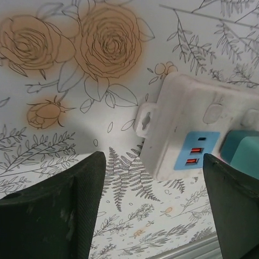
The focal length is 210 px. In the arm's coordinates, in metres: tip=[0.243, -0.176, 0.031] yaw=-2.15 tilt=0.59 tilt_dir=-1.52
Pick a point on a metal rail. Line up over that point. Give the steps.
Metal rail: pixel (197, 249)
Where the gripper would land: (152, 155)
Error right in the picture ≈ 0.096 m
Error up in the picture ≈ -0.251 m
Picture right, in the arm's axes = (cos(yaw), sin(yaw)) = (cos(-2.15), sin(-2.15)) = (-0.547, -0.837)
Picture up, in the arm's axes = (-sin(yaw), cos(yaw)) = (0.837, -0.547)
Move = error right * picture right + error up * picture up = 0.096 * (-0.547, -0.837) + (-0.251) * (0.837, -0.547) = (-0.263, 0.057) m
Goal = tip + move = (0.243, -0.176) + (-0.263, 0.057) = (-0.020, -0.119) m
Distance to move = sqrt((-0.263)^2 + 0.057^2) = 0.269 m
Lined up to begin with (within 0.02 m)? 0.269 >= 0.02, so no
